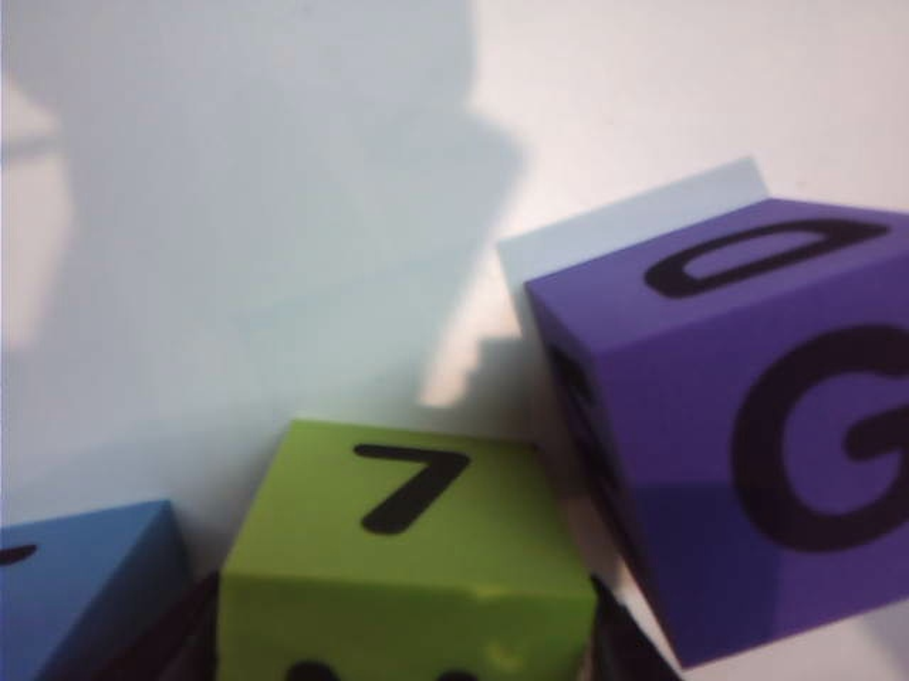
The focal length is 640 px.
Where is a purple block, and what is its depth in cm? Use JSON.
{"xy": [730, 351], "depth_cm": 8.0}
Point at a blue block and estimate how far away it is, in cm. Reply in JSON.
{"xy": [90, 578], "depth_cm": 10.7}
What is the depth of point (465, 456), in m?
0.125
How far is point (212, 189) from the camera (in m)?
0.118
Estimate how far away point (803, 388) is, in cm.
8.2
